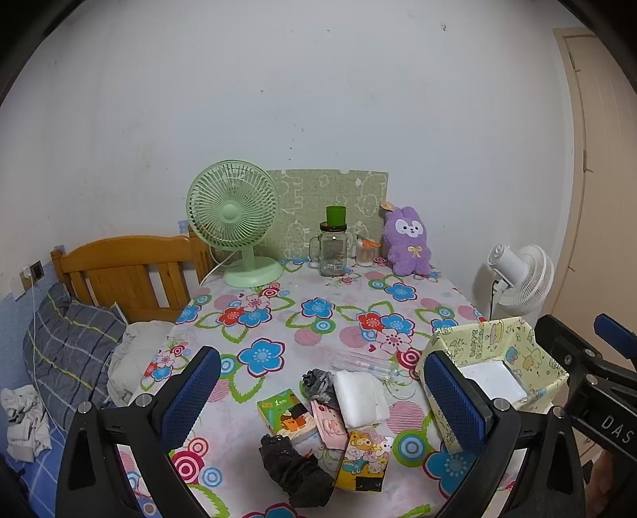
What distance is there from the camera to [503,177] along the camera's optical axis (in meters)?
0.696

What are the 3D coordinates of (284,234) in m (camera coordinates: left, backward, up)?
(0.116, -0.761, 0.138)

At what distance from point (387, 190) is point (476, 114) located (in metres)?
0.474

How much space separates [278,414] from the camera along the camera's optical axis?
0.271 metres

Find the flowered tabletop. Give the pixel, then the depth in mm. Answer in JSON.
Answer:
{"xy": [319, 319], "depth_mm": 502}

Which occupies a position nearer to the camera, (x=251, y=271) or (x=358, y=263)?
(x=251, y=271)

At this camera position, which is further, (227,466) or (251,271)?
(251,271)

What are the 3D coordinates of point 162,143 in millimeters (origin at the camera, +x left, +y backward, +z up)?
(511, -578, 435)

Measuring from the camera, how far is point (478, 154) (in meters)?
0.661

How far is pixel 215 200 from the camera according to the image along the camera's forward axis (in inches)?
18.74

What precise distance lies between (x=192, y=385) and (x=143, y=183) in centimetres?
85.5

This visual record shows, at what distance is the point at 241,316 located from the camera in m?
0.509

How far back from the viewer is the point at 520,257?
0.699 metres

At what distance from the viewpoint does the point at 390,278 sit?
0.665 m

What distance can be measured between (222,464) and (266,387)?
0.474 feet

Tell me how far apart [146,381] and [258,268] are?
43.1 cm

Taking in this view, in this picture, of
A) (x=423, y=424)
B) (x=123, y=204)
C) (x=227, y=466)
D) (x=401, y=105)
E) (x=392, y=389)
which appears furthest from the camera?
(x=123, y=204)

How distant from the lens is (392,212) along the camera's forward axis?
0.714 meters
